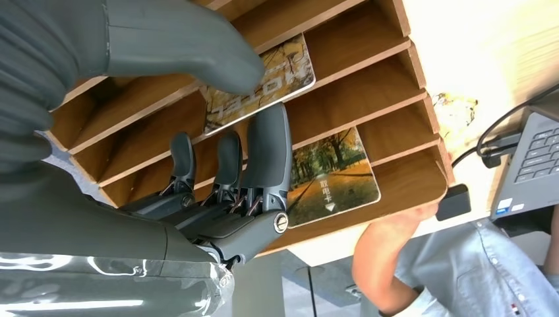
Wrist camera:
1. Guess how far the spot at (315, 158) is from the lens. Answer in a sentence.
In this image, the depth of the spot at (315, 158) is roughly 13 centimeters.
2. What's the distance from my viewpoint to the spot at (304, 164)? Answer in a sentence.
The spot at (304, 164) appears at a camera distance of 13 centimeters.
